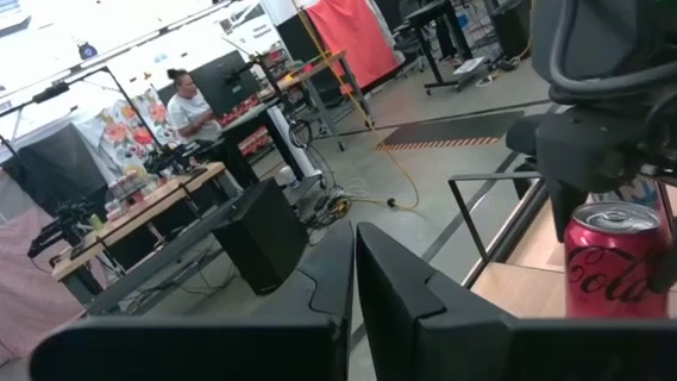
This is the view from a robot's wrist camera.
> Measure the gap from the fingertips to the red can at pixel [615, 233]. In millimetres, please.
261
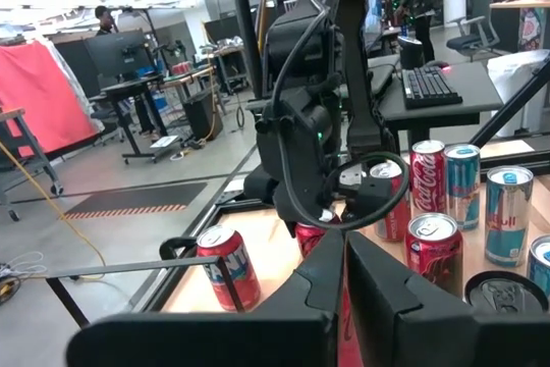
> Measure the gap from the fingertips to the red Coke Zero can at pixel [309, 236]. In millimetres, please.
332
